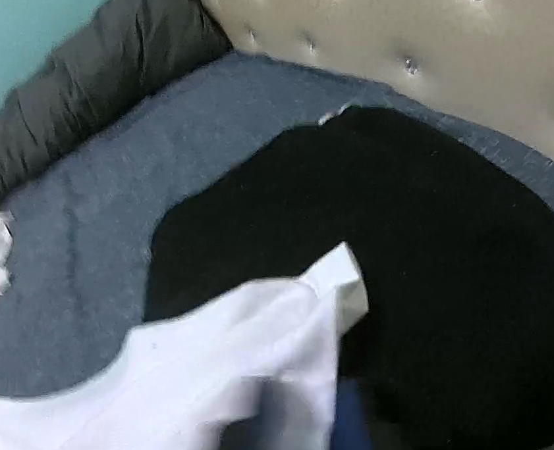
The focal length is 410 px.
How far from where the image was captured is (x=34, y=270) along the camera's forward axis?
1.679 feet

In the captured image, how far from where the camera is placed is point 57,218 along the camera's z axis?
0.599m

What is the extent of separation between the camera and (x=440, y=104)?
1.238 ft

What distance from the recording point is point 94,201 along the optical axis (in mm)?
579

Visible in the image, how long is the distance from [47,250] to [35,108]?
1.209 ft

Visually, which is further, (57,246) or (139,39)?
(139,39)

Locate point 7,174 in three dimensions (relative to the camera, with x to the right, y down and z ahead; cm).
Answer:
(-57.5, -13.0, 72.8)

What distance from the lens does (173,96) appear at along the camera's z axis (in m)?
0.733

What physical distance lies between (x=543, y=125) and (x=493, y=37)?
0.265 ft

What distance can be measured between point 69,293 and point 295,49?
0.463 m

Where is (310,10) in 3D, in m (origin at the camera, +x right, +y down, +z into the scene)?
(0.038, -0.283, 0.477)

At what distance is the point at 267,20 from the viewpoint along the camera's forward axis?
59.5 centimetres

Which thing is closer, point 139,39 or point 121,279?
point 121,279

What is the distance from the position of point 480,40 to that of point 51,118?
2.490 feet

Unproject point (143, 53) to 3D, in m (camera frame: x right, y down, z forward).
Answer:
(-0.259, -0.338, 0.709)

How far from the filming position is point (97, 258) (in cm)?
46.2

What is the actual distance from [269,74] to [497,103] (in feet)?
1.297

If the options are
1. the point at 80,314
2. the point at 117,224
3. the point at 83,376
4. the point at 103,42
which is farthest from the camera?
the point at 103,42

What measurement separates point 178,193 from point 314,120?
0.182 meters

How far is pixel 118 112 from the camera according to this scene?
2.529 feet

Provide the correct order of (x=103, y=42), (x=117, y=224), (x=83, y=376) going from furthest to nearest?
(x=103, y=42) > (x=117, y=224) > (x=83, y=376)

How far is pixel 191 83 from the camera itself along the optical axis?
0.740 metres

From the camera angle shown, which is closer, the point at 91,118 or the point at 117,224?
the point at 117,224
